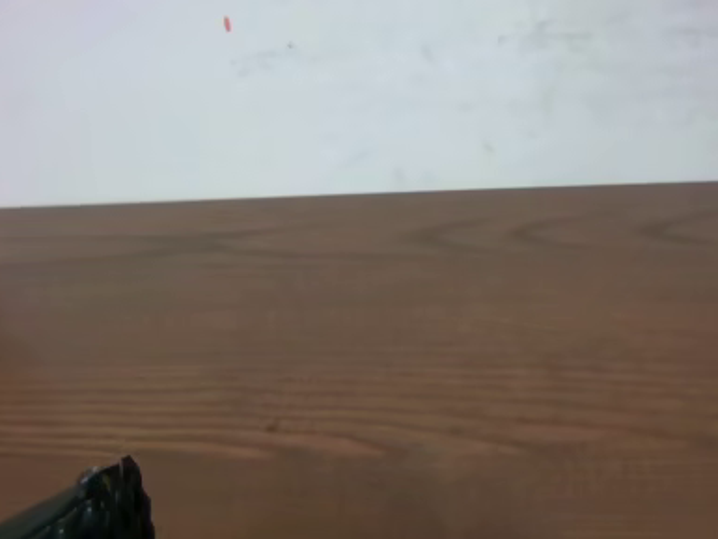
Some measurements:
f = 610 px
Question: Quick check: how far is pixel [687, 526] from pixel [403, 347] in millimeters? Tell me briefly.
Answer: As the crow flies, pixel [687, 526] to pixel [403, 347] is 195 mm.

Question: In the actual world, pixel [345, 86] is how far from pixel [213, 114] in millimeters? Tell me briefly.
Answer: Straight-line distance, pixel [345, 86] to pixel [213, 114]: 128 mm.

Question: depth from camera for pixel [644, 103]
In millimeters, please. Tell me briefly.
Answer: The camera is separated from pixel [644, 103] by 525 mm.

